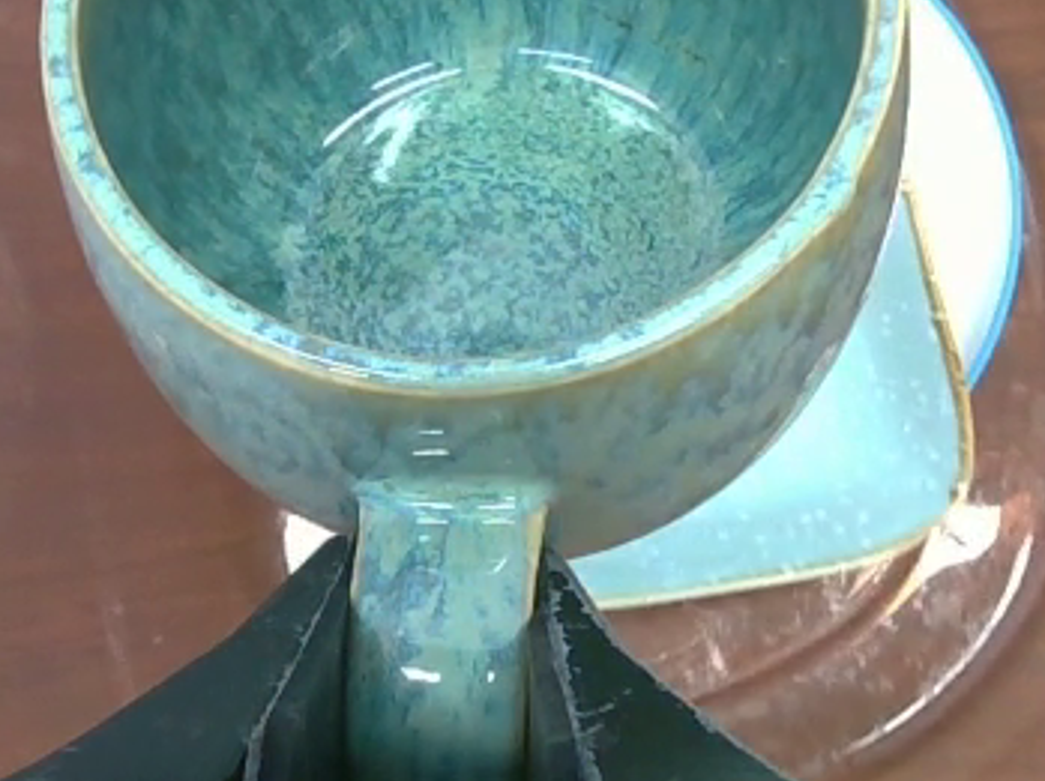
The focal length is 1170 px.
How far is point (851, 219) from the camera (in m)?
0.114
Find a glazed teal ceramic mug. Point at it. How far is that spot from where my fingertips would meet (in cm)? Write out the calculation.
Where the fingertips would meet: at (445, 573), depth ≈ 14.8 cm
Glazed teal ceramic mug: at (474, 34), depth ≈ 17.8 cm
Ahead = object depth - fingertip depth = 17.8 - 14.8 = 3.0 cm
Right of the fingertips ≈ 0.3 cm
Down from the fingertips ≈ -7.7 cm
Straight-line distance = sqrt(ahead^2 + right^2 + down^2) = sqrt(3.0^2 + 0.3^2 + (-7.7)^2) = 8.3 cm
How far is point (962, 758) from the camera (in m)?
0.337
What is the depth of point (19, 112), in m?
0.409
